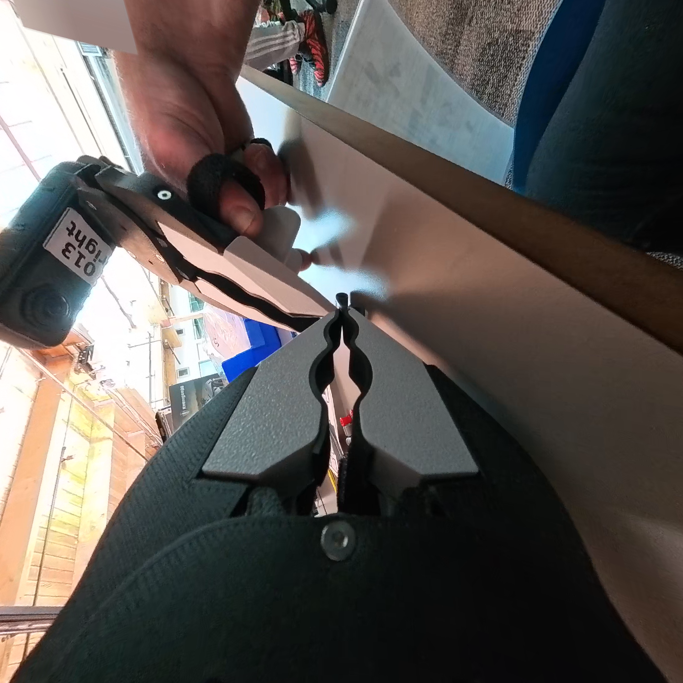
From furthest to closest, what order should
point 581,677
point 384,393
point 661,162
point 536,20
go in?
point 536,20
point 661,162
point 384,393
point 581,677

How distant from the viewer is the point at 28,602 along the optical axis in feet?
9.430

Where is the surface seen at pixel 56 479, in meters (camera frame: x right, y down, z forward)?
(-3.673, 1.781, 3.692)

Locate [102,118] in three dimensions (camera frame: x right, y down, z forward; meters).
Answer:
(-3.736, -3.485, 4.488)

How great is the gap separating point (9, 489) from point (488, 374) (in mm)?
4856

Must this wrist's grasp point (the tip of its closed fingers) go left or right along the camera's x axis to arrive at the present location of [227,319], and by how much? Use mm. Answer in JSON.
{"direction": "left", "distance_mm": 219}

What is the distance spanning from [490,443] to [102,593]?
0.080 m

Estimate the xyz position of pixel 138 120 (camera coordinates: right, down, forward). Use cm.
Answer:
(-11.1, -12.2, 15.7)

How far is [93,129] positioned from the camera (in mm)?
4495

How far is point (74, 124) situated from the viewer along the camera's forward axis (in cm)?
437.3

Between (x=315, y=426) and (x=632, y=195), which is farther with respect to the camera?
(x=632, y=195)

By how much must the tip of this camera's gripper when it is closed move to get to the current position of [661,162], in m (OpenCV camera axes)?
(0.215, -0.105, 0.041)

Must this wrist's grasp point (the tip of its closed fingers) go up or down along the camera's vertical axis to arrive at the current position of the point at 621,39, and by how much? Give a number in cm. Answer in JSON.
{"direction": "up", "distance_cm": 19.0}

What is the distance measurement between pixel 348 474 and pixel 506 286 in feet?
0.316

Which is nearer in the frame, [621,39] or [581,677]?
[581,677]

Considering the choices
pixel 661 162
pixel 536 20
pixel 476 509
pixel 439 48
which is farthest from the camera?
pixel 439 48

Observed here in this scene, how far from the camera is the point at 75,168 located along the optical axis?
169 millimetres

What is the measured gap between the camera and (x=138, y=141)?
165 mm

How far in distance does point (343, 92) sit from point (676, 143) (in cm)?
53.4

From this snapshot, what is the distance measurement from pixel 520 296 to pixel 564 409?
2.8 centimetres

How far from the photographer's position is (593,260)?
0.202 ft

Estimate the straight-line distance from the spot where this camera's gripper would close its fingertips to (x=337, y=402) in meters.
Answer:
0.122

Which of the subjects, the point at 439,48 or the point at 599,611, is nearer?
the point at 599,611

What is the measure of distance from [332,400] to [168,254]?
15.7cm

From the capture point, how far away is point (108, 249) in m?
0.191

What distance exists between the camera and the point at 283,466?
0.065 metres

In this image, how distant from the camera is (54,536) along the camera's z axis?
3.424m
